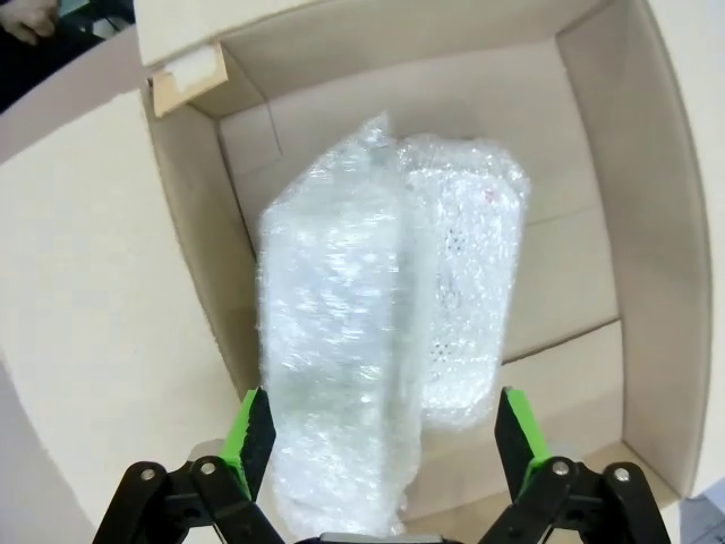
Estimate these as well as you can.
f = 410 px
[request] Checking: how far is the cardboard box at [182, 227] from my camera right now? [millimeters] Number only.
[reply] 162
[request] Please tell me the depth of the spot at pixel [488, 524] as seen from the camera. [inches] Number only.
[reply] 11.1
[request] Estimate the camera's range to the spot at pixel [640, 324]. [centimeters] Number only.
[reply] 25.4
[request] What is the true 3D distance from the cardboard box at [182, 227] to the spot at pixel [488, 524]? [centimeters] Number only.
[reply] 30.7
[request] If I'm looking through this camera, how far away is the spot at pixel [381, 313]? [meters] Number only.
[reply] 0.153
